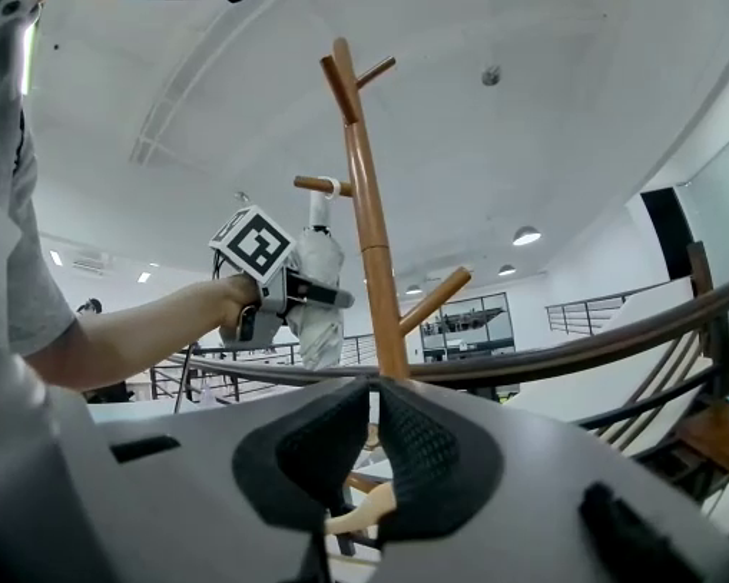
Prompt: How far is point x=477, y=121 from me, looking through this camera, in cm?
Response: 221.1 cm

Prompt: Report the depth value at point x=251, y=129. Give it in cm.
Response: 213.4 cm

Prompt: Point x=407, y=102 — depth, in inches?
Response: 80.5 in

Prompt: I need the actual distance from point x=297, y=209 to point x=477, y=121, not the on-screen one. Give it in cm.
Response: 328.0 cm

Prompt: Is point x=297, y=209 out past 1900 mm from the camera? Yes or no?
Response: yes

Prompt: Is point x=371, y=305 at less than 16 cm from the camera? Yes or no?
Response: no

